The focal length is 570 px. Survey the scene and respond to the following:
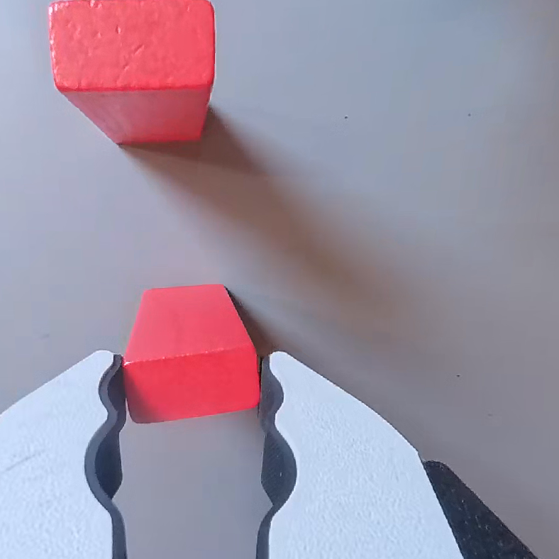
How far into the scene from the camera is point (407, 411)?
0.747 feet

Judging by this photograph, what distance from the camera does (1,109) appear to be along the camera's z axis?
19.2 cm

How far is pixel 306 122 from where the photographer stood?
20.9cm

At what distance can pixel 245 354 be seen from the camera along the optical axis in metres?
0.122

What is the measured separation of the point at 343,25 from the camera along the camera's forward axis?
0.208 metres

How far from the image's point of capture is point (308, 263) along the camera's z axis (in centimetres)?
21.5
